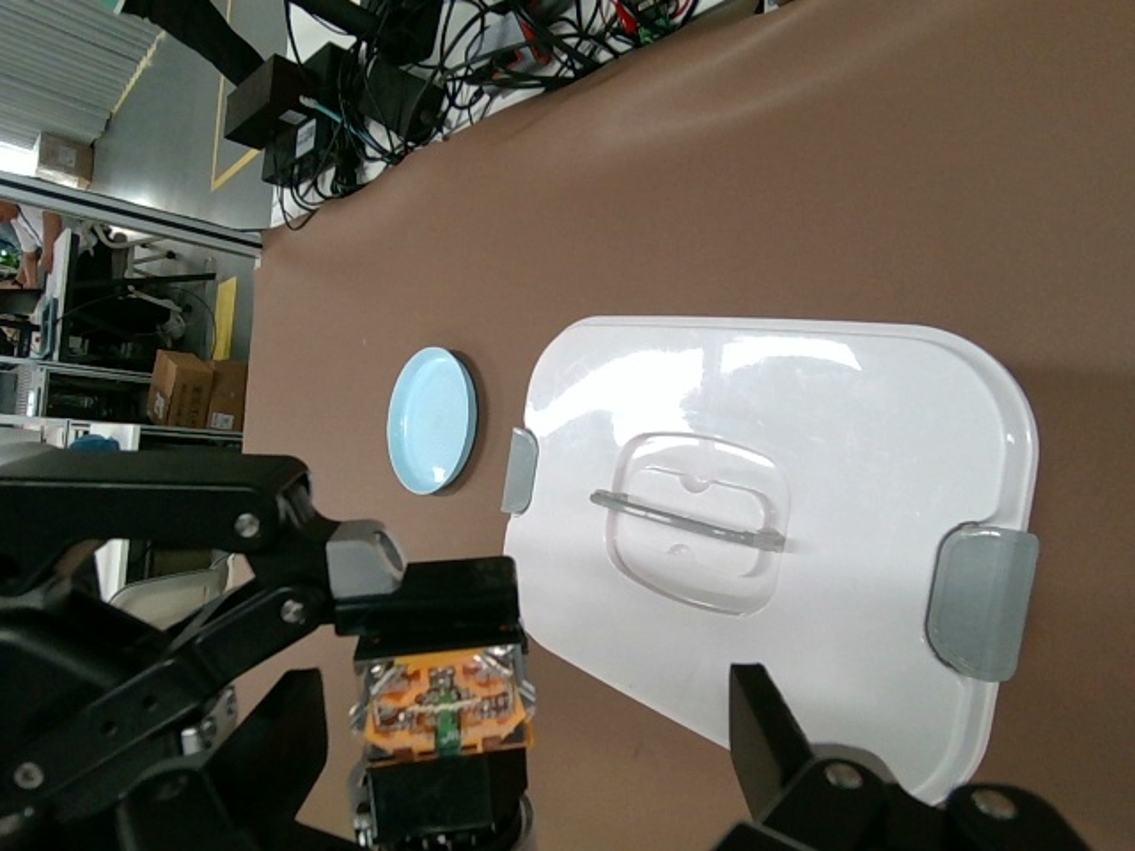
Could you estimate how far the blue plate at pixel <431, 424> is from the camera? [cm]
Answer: Somewhere near 86.0 centimetres.
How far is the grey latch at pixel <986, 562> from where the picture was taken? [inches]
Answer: 11.4 inches from the camera.
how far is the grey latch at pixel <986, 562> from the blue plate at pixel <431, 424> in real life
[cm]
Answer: I get 67.3 centimetres.
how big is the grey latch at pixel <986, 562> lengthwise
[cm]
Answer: I make the grey latch at pixel <986, 562> about 6.4 centimetres.
